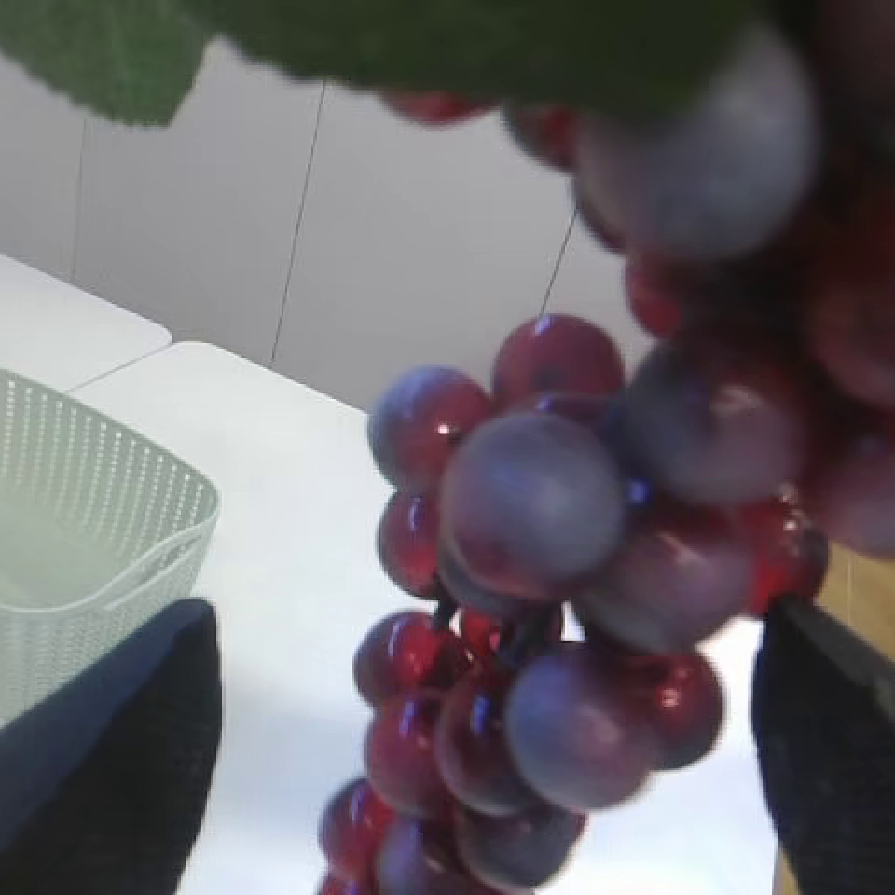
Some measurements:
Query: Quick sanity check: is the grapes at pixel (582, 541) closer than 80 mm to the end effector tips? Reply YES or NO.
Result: YES
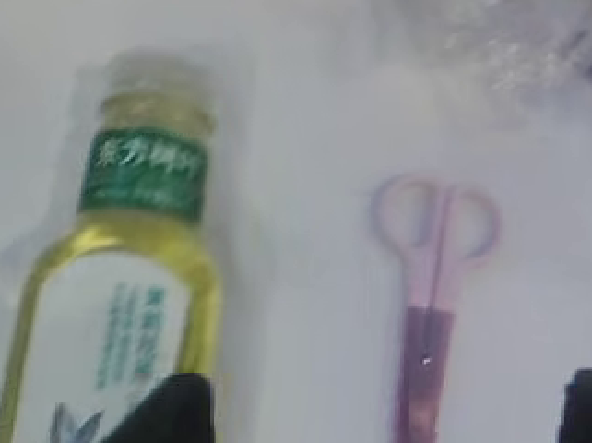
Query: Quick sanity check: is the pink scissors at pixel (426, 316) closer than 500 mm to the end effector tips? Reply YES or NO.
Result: YES
